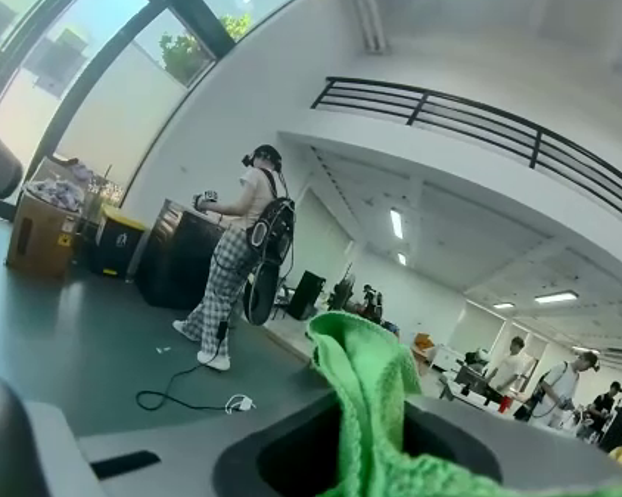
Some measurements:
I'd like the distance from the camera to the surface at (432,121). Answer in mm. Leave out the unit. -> 2259
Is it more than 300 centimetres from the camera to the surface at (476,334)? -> Yes
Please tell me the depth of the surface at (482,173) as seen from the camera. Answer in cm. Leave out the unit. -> 170.3
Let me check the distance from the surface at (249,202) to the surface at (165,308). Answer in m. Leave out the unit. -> 1.220
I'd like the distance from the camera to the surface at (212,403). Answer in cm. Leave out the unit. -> 100.7
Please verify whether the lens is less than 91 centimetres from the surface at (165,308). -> No
